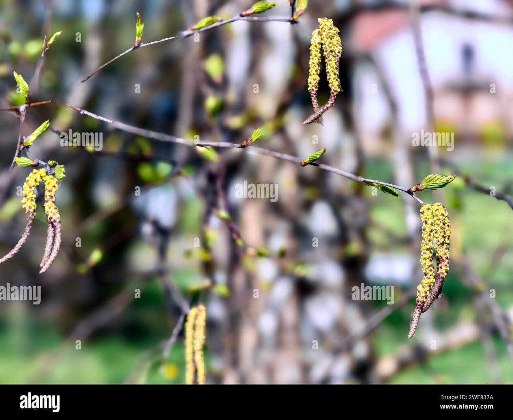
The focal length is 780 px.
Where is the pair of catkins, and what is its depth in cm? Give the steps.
Location: (441, 254)
Endpoints: (410, 338), (439, 203)
Apparent size = sqrt((439 - 410)**2 + (338 - 203)**2) = 138 px
Real size ~ 5.0 cm
Depth = focal length * real size / apparent size = 780 * 5.0 / 138 = 28.3 cm
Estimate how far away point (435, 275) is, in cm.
29.2
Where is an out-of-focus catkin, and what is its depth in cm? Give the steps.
Location: (195, 346)
Endpoints: (192, 383), (196, 307)
Apparent size = sqrt((196 - 192)**2 + (383 - 307)**2) = 76 px
Real size ~ 3.6 cm
Depth = focal length * real size / apparent size = 780 * 3.6 / 76 = 36.9 cm
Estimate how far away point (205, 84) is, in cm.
48.4
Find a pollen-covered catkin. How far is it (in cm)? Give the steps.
Location: (330, 62)
Endpoints: (318, 119), (327, 18)
Apparent size = sqrt((327 - 318)**2 + (119 - 18)**2) = 101 px
Real size ~ 3.8 cm
Depth = focal length * real size / apparent size = 780 * 3.8 / 101 = 29.3 cm
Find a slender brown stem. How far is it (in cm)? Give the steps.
Location: (227, 144)
Endpoints: (66, 103), (422, 203)
Apparent size = sqrt((422 - 66)**2 + (203 - 103)**2) = 370 px
Real size ~ 14.9 cm
Depth = focal length * real size / apparent size = 780 * 14.9 / 370 = 31.4 cm
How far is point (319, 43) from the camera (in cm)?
29.9
